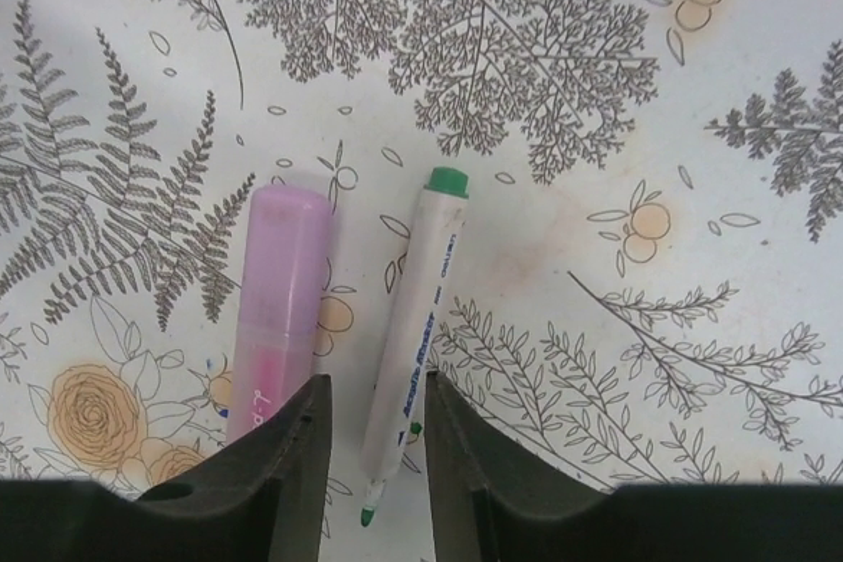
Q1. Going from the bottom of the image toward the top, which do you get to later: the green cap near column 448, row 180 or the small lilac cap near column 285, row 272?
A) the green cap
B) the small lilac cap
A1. A) the green cap

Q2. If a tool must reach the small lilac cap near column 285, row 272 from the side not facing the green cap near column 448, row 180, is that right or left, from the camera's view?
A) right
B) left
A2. B) left

